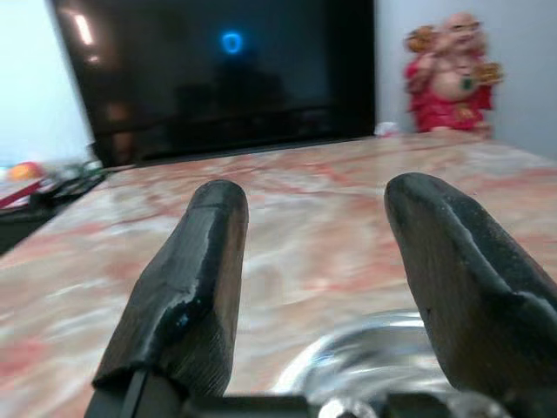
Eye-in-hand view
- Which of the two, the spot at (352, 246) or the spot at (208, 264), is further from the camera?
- the spot at (352, 246)
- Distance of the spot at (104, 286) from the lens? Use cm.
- around 38.5 centimetres
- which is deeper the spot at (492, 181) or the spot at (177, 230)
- the spot at (492, 181)
